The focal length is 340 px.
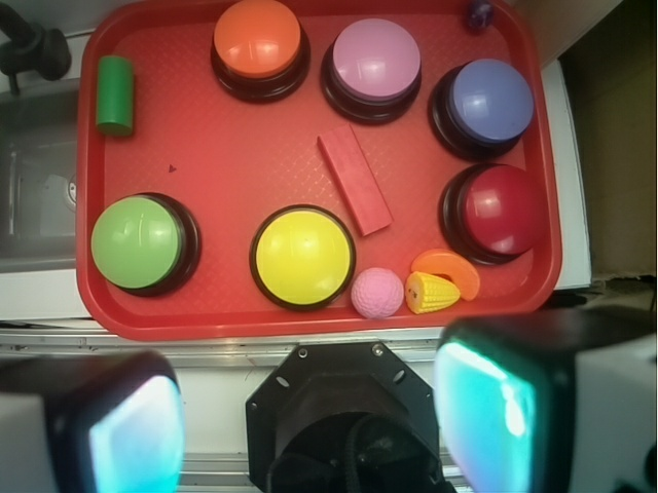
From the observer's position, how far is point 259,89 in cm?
28.9

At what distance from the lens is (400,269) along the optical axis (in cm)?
29.8

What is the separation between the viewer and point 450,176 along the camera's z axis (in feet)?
0.997

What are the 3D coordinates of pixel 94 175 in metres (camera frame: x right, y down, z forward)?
(-0.191, -0.067, 0.287)

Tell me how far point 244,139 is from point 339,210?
106 millimetres

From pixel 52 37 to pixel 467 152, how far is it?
0.395 metres

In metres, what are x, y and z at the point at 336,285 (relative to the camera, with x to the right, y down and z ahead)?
(0.019, 0.026, 0.268)

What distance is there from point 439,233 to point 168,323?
0.816 ft

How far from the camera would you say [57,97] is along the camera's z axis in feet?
1.019

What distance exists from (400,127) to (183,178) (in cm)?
20.0

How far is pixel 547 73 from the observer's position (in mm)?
330

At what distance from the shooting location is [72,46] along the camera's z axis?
12.10 inches

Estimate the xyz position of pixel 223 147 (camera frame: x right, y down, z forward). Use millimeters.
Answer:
(-79, -93, 300)

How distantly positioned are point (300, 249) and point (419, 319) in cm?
11.9

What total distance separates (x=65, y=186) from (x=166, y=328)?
185 mm

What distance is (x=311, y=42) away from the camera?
1.006ft

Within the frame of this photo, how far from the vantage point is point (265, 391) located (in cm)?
26.0

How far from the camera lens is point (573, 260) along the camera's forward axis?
323 millimetres
